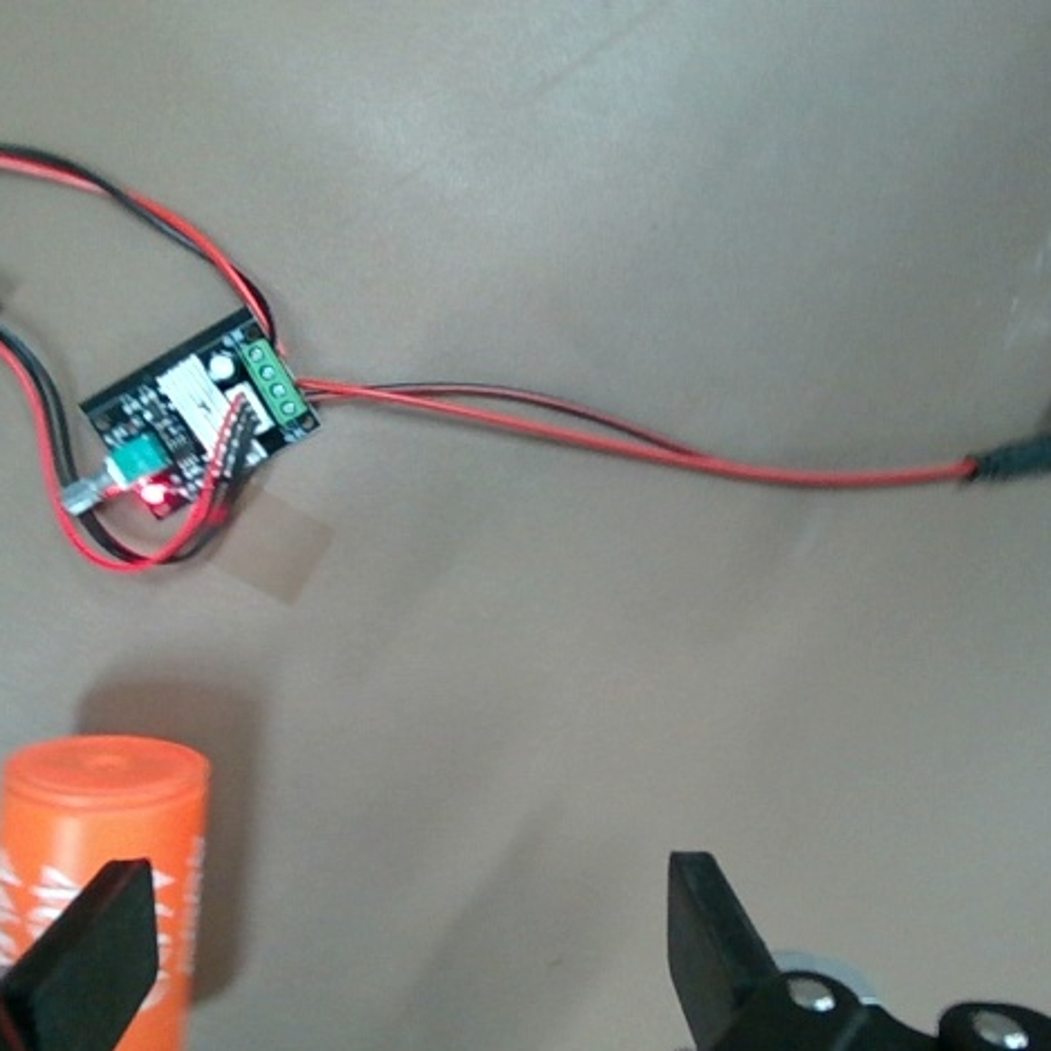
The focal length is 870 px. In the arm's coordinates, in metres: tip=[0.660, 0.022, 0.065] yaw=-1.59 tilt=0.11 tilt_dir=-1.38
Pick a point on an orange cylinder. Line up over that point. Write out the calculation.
Orange cylinder: pixel (88, 801)
Where the gripper would land: (404, 758)
Error right in the picture ~ -0.071 m
Error up in the picture ~ 0.006 m, after correcting for the viewing angle (in raw pixels, the point is below the landing spot)
Picture right, in the arm's axes = (cos(yaw), sin(yaw)) = (cos(-1.59), sin(-1.59)) = (-0.019, -1.000)
Picture up, in the arm's axes = (-sin(yaw), cos(yaw)) = (1.000, -0.019)
Move = error right * picture right + error up * picture up = -0.071 * (-0.019, -1.000) + 0.006 * (1.000, -0.019) = (0.007, 0.071) m
Goal = tip + move = (0.660, 0.022) + (0.007, 0.071) = (0.667, 0.093) m
Distance to move = sqrt(0.007**2 + 0.071**2) = 0.071 m
Lined up already (within 0.02 m)? 0.071 >= 0.02, so no
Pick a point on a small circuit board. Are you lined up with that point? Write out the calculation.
Small circuit board: pixel (178, 402)
Where the gripper would land: (404, 758)
Error right in the picture ~ -0.055 m
Error up in the picture ~ 0.096 m
Picture right, in the arm's axes = (cos(yaw), sin(yaw)) = (cos(-1.59), sin(-1.59)) = (-0.019, -1.000)
Picture up, in the arm's axes = (-sin(yaw), cos(yaw)) = (1.000, -0.019)
Move = error right * picture right + error up * picture up = -0.055 * (-0.019, -1.000) + 0.096 * (1.000, -0.019) = (0.097, 0.053) m
Goal = tip + move = (0.660, 0.022) + (0.097, 0.053) = (0.757, 0.075) m
Distance to move = sqrt(0.097**2 + 0.053**2) = 0.111 m
Lined up (within 0.02 m)? 0.111 >= 0.02, so no
